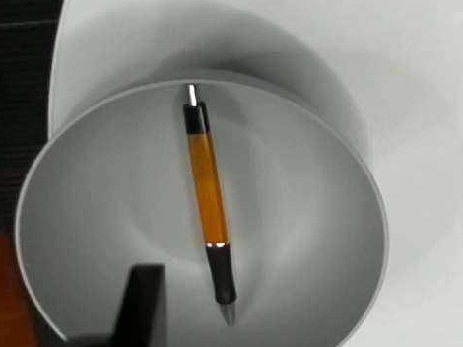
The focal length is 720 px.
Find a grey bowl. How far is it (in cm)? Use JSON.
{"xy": [104, 215], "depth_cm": 37.7}
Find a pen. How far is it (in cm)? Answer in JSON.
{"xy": [192, 111], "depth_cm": 34.1}
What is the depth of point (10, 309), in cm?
134.9
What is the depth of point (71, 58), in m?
0.36
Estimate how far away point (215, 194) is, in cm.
36.1
